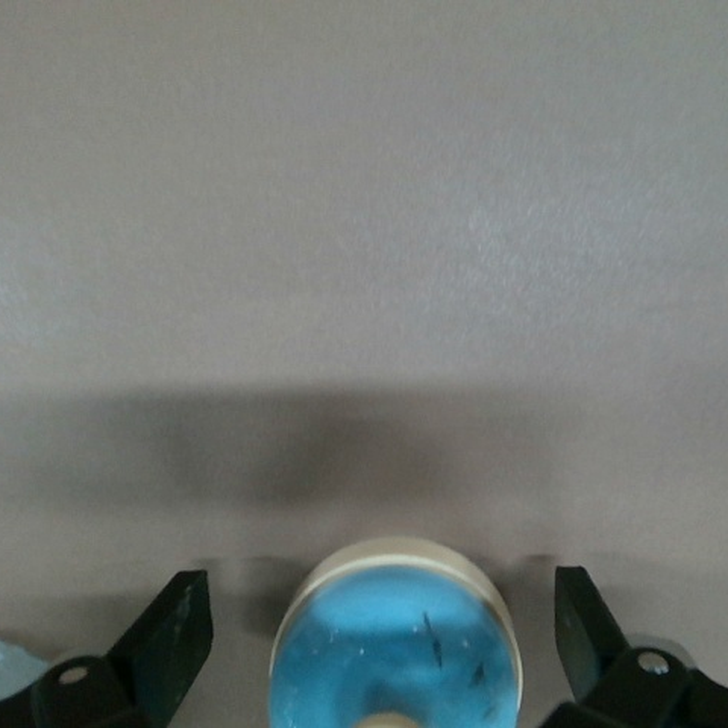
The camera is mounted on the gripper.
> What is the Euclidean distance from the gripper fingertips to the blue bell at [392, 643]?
About 3.7 cm.
